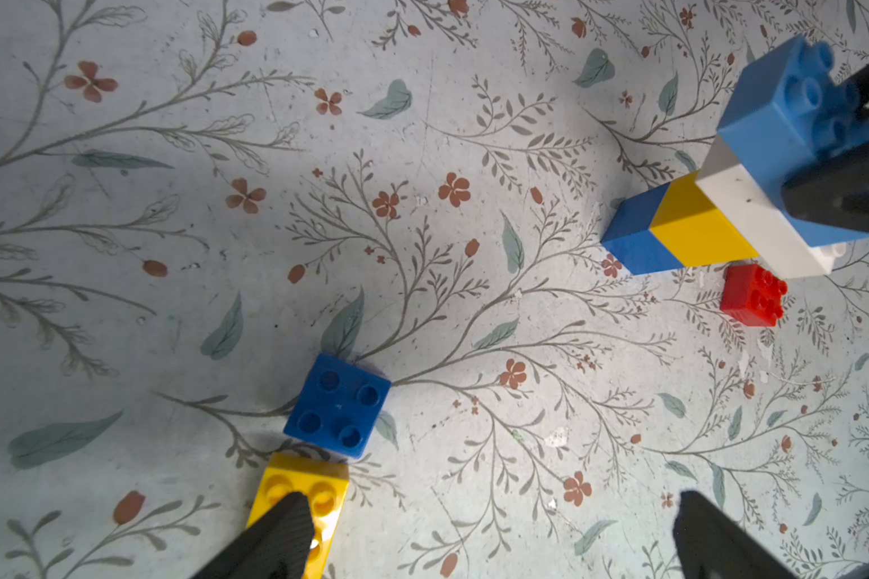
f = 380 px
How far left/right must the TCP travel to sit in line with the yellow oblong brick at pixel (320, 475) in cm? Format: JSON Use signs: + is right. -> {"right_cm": -6.7}
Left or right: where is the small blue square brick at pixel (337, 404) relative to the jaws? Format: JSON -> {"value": "left"}
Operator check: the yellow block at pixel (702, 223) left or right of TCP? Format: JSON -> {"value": "right"}
